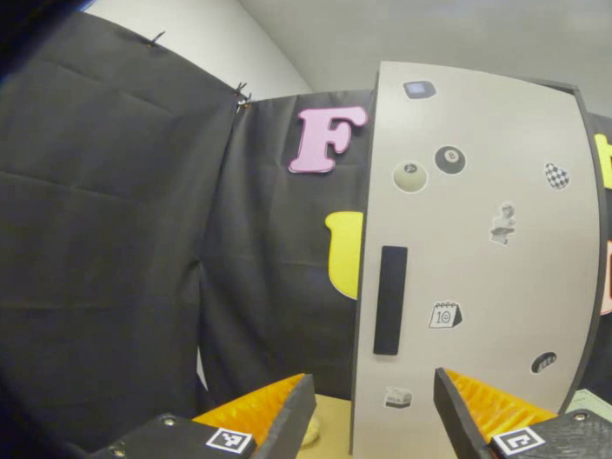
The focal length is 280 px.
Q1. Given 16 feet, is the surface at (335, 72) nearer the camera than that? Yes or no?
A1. yes

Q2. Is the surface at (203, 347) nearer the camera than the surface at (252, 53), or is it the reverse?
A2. the surface at (203, 347)

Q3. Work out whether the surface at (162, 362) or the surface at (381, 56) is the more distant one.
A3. the surface at (381, 56)

